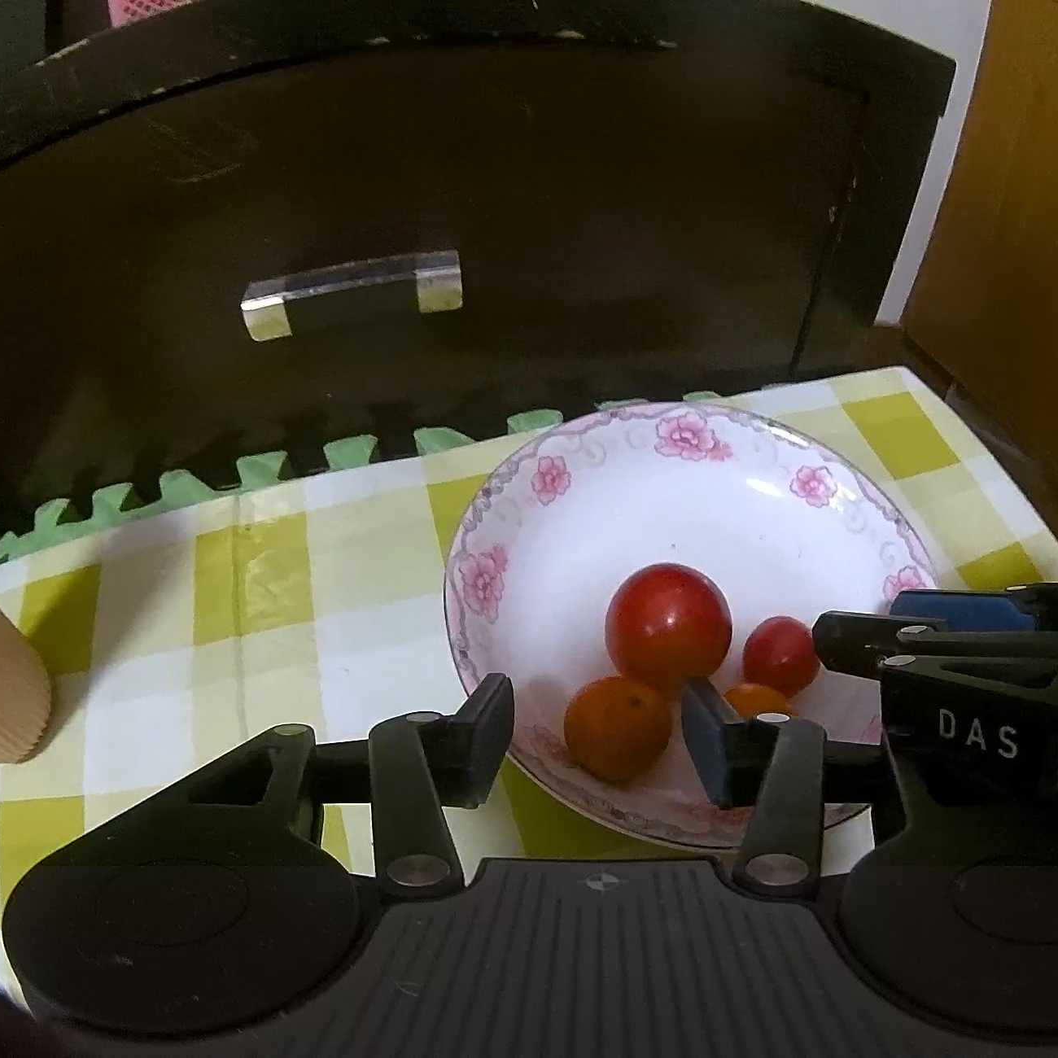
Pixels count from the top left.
Q1. Suppose the photo fades out column by column, beginning on the right. Is the flowered plate located at column 772, row 487 gone before the middle of the picture? Format: JSON
A1. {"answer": "yes"}

Q2. Which way should the camera pan to push the flowered plate located at column 772, row 487 further from the centre of the view, left or right? Format: JSON
A2. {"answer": "left"}

